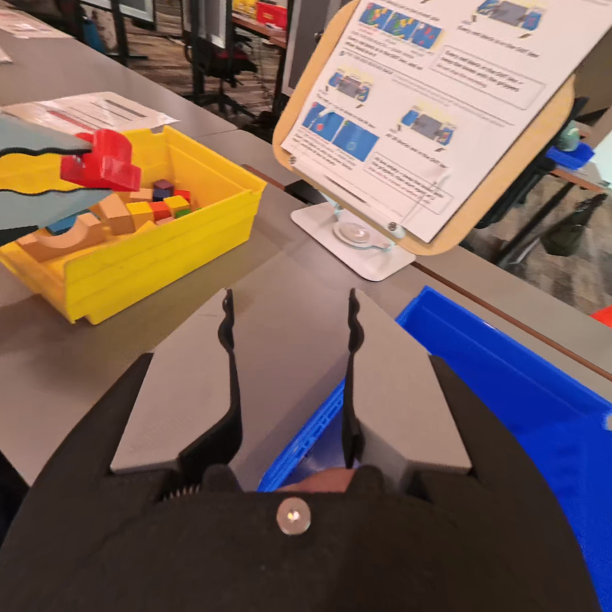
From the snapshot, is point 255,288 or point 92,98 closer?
point 255,288

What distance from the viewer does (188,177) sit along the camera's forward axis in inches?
19.47

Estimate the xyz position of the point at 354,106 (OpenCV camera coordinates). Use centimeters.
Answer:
(6.6, -28.3, 42.9)

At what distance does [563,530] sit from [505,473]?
0.011m

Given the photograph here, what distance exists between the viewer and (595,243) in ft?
10.504

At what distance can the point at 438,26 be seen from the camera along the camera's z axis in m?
0.385

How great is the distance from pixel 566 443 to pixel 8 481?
599 millimetres

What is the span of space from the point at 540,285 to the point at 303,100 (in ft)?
8.275

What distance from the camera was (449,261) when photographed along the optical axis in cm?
61.9

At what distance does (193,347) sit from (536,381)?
1.229 feet

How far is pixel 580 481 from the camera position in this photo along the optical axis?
258 mm

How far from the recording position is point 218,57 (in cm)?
244.1

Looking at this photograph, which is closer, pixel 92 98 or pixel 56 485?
pixel 56 485

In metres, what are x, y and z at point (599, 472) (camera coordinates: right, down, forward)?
(0.247, 0.142, 0.252)

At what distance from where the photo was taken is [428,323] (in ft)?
1.206

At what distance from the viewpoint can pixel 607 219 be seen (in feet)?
12.693

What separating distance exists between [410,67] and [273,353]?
41.0 cm

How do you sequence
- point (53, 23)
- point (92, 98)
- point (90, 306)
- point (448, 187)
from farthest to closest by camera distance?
point (53, 23) → point (92, 98) → point (448, 187) → point (90, 306)

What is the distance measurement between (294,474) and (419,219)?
33.8 cm

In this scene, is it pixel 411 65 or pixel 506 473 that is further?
pixel 411 65

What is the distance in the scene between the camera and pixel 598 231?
11.482ft

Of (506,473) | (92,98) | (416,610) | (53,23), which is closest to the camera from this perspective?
(416,610)

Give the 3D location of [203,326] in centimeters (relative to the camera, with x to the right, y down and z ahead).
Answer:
(-3.7, 0.8, 10.2)
